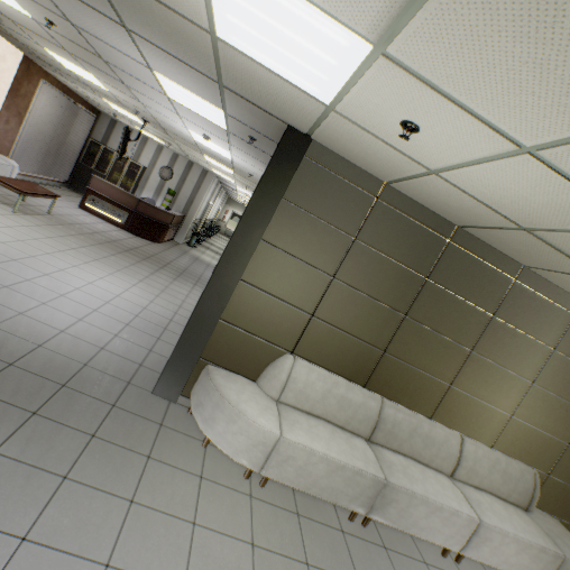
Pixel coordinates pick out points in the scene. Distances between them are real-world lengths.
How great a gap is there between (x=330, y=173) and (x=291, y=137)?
559 millimetres

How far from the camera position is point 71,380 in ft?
11.7

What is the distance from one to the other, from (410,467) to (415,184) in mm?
3081

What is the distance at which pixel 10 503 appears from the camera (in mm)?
2215

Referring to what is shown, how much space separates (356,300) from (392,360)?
0.90 metres

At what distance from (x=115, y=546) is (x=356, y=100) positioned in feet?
10.9

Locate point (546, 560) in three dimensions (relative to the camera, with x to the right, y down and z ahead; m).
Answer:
(2.92, 3.07, 4.08)

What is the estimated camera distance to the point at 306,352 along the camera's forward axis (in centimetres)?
421

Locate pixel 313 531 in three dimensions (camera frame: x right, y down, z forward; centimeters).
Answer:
(26, 226, 333)

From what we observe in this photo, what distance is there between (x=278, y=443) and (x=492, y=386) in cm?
294

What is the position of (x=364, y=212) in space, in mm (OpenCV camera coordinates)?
(877, -806, 3990)

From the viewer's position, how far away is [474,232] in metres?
4.06

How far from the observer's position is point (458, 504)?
3905 millimetres

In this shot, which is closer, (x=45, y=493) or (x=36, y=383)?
(x=45, y=493)

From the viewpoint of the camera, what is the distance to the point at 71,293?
541 centimetres

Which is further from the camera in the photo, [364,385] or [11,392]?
[364,385]

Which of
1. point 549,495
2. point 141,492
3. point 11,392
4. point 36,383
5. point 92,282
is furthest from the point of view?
point 92,282

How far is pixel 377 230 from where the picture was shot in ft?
13.3

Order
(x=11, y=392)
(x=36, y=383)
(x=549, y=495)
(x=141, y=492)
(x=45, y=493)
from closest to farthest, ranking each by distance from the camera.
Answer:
(x=45, y=493)
(x=141, y=492)
(x=11, y=392)
(x=36, y=383)
(x=549, y=495)

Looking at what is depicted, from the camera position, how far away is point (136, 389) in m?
3.97

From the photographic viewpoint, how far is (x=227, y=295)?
3.95m

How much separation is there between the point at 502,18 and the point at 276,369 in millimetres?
3457

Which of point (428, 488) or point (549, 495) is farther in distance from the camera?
point (549, 495)
